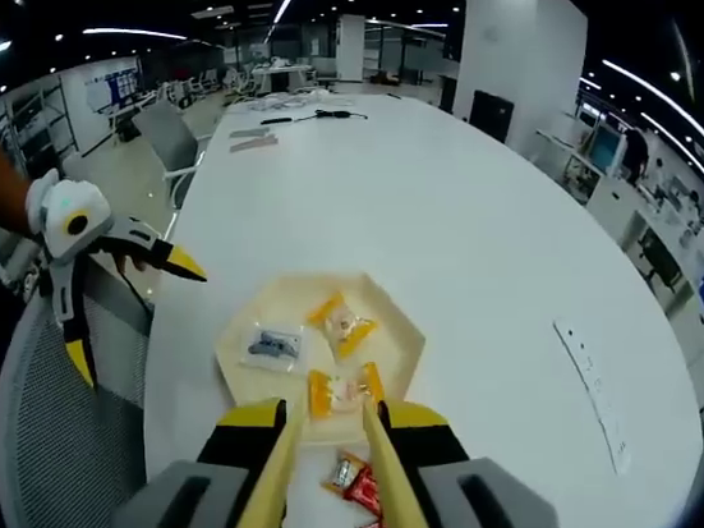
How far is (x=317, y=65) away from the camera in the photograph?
449.0cm

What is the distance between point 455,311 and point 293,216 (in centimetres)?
30.7

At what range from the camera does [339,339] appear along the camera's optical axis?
0.914 ft

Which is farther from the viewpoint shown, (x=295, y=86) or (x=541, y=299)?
(x=295, y=86)

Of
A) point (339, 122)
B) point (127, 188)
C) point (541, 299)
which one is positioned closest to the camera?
point (541, 299)

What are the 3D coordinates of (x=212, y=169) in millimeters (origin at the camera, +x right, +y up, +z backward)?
(-355, 253, -603)

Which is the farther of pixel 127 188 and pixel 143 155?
pixel 143 155

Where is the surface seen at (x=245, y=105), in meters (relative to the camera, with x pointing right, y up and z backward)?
(-0.549, 0.867, -1.188)

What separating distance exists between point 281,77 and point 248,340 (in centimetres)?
543.7

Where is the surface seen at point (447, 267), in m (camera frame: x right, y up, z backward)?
(0.148, -0.004, -0.398)

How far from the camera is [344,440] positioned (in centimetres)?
19.7

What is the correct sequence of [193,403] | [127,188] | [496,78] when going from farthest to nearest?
[127,188] > [496,78] > [193,403]

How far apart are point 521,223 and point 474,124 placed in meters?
2.314

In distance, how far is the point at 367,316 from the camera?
1.032ft

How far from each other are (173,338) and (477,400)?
375 mm

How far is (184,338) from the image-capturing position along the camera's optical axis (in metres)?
0.279

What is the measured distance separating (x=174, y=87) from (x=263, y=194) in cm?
650.2

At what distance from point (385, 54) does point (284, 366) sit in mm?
6400

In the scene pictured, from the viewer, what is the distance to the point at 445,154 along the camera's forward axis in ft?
2.491

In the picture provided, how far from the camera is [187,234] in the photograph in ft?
1.361

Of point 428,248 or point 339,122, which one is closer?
point 428,248

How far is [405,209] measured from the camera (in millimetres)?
501

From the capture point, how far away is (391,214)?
0.486m
